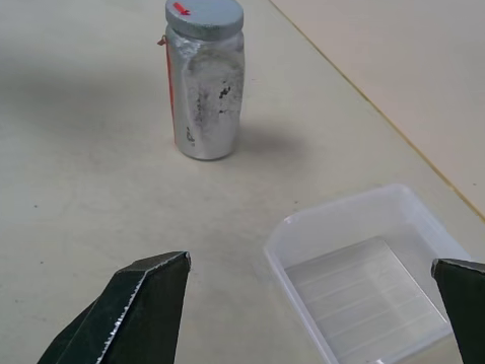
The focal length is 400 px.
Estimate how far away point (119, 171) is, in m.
0.292
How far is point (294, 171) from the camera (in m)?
0.317
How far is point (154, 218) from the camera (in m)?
0.269
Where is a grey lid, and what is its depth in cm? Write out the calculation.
Position in the image: (213, 16)
Edge pixels: (166, 15), (243, 15)
Size in the image = 243 - 166 = 77 px
Actual size ≈ 4.7 cm
Depth = focal length * actual size / size in the image = 400 * 4.7 / 77 = 24.4 cm
